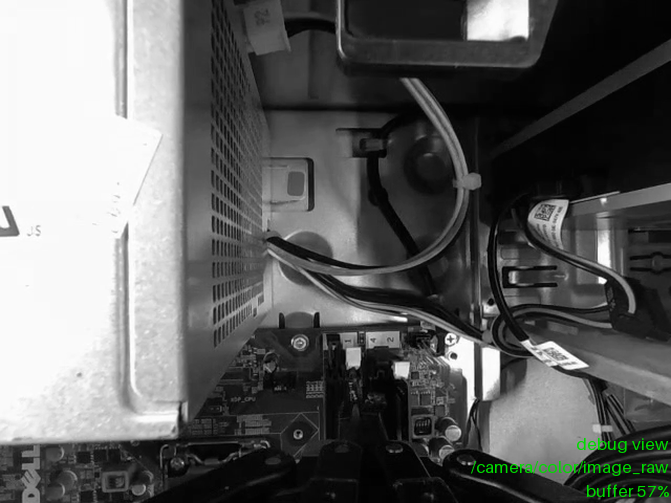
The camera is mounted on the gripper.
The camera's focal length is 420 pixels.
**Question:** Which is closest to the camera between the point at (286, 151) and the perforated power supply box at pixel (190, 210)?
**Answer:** perforated power supply box at pixel (190, 210)

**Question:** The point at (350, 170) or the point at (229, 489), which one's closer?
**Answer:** point at (229, 489)

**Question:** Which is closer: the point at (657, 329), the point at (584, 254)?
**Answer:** point at (657, 329)

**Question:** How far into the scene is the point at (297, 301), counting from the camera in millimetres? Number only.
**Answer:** 206

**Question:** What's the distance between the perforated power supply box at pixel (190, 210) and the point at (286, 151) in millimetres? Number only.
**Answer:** 157

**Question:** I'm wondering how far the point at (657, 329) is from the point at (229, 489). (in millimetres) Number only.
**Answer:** 130

